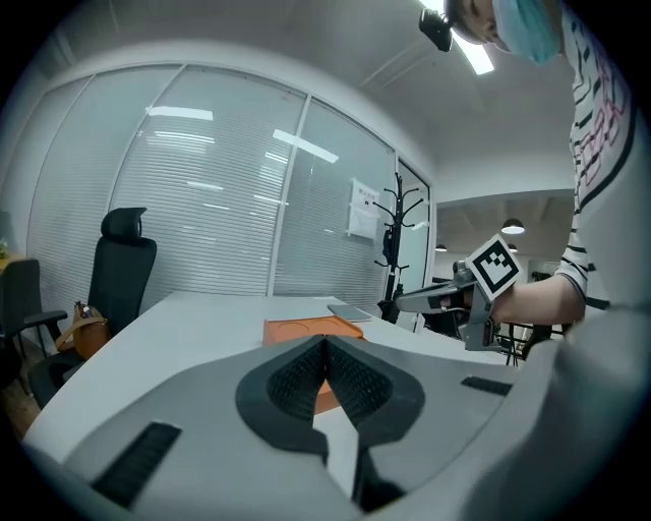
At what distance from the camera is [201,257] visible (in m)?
0.736

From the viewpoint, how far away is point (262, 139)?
33.24 inches

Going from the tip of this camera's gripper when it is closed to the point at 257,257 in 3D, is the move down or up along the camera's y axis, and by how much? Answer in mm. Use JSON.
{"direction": "up", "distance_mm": 66}

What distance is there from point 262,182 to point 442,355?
1.235m

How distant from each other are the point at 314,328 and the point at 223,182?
0.938 metres

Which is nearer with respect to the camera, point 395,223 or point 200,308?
point 200,308

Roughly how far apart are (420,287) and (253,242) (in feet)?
7.093

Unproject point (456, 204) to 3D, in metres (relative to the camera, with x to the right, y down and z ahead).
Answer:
(2.074, -0.888, 1.914)

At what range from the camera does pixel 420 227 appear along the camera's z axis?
1.906 meters

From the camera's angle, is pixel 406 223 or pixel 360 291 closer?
pixel 360 291

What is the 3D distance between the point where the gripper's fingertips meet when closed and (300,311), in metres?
0.668

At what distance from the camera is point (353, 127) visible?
3.977 ft

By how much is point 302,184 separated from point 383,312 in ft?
3.625

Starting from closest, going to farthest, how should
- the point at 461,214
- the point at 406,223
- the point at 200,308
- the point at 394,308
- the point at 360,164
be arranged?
the point at 200,308 < the point at 394,308 < the point at 360,164 < the point at 406,223 < the point at 461,214

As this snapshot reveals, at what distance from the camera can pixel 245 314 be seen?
0.587 m

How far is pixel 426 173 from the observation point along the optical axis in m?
1.935

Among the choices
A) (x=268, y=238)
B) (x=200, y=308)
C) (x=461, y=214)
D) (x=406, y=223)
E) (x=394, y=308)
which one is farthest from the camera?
(x=461, y=214)

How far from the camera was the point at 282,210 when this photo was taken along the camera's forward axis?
3.085 ft

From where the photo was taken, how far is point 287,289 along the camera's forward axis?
1008mm

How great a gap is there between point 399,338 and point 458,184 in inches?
102.68

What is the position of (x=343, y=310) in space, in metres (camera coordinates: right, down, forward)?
(0.099, 0.274, 0.799)

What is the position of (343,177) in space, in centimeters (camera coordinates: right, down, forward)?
(15.3, -68.5, 118.0)

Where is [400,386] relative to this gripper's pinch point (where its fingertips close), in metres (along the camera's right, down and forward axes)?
(0.025, 0.002, -0.058)

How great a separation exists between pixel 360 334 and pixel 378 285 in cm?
113.1

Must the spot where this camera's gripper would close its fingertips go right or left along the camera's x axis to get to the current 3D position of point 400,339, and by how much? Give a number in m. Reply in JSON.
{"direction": "right", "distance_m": 0.285}

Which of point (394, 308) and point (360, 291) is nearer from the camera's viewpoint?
point (394, 308)

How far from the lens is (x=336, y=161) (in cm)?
113.9
